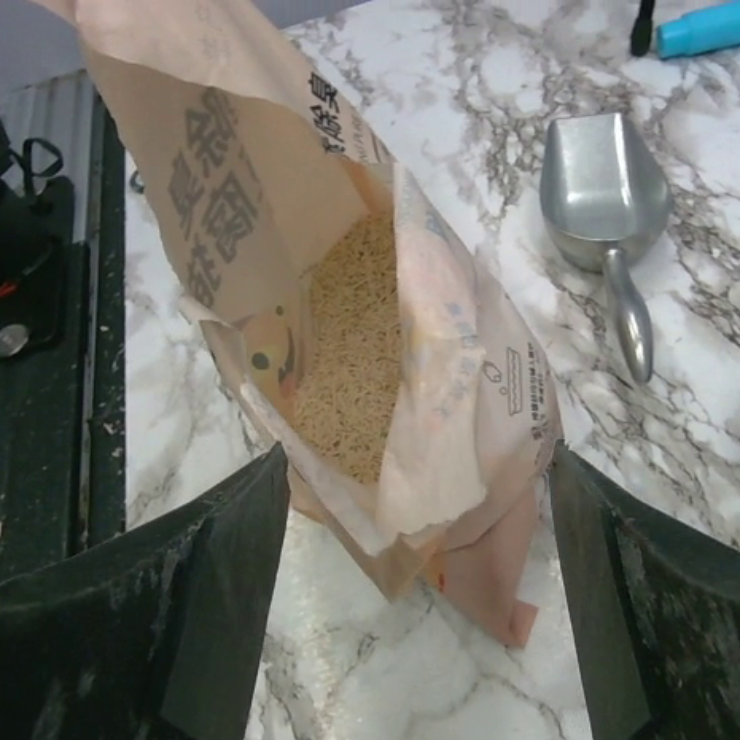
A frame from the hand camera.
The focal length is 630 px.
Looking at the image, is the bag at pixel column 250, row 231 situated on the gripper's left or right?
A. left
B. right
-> A
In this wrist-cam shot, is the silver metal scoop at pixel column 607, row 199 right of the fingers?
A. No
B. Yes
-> B
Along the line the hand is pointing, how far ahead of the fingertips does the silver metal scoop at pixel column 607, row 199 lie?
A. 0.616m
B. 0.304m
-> B
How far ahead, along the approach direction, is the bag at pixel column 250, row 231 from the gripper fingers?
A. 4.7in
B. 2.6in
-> A
